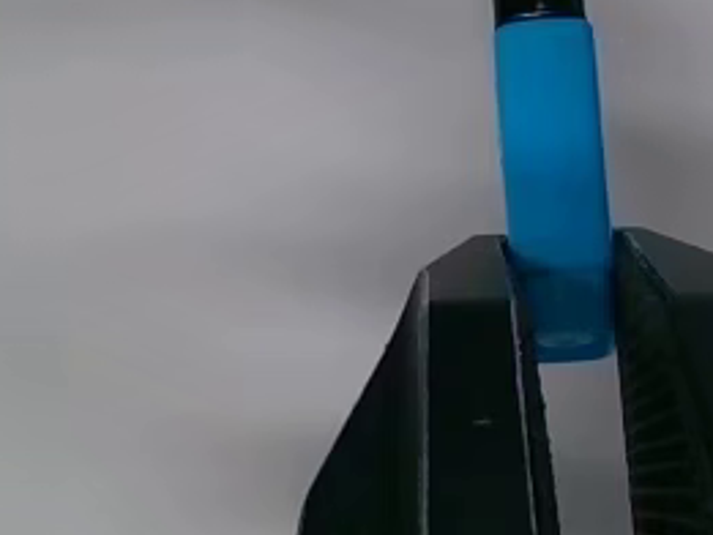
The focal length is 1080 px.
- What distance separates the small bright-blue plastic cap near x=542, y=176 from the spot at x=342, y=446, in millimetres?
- Just about 36 millimeters.
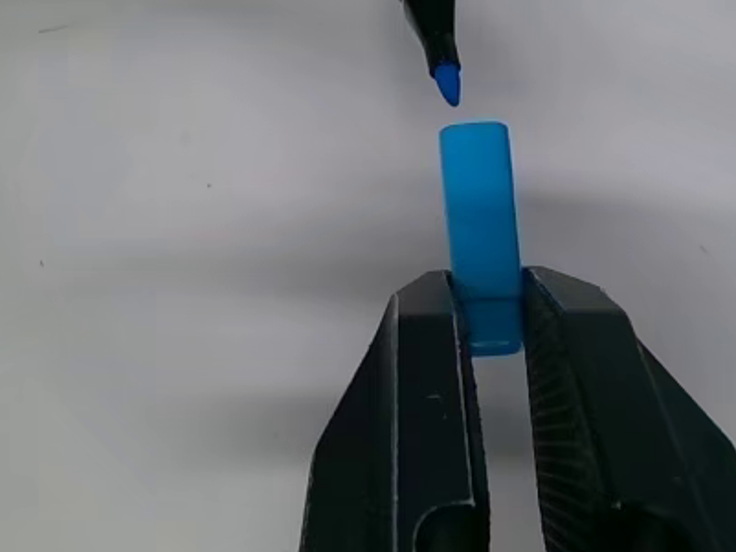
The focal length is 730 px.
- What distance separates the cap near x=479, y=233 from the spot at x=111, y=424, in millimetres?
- Just about 97 millimeters.
